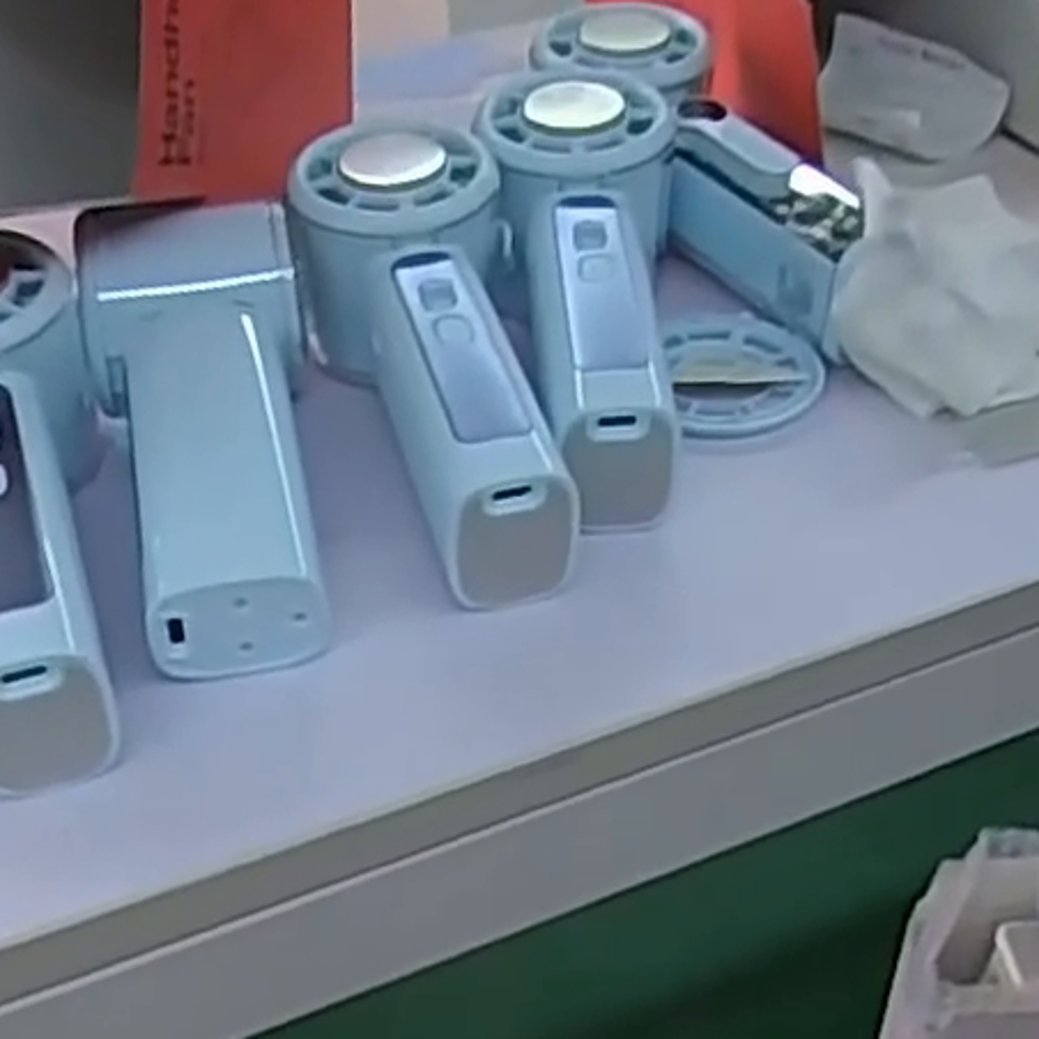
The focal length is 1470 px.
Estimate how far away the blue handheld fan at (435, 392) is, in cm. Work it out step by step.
Edges: (370, 122), (490, 608)
True size ≈ 13.0 cm
Size in pixels = √((490 − 370)² + (608 − 122)²) = 501 px
Depth = focal length × true size ÷ size in pixels = 1470 × 13.0 ÷ 501 = 38.1 cm
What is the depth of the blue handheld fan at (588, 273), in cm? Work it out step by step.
Edges: (537, 73), (652, 524)
True size ≈ 12.8 cm
Size in pixels = √((652 − 537)² + (524 − 73)²) = 465 px
Depth = focal length × true size ÷ size in pixels = 1470 × 12.8 ÷ 465 = 40.5 cm
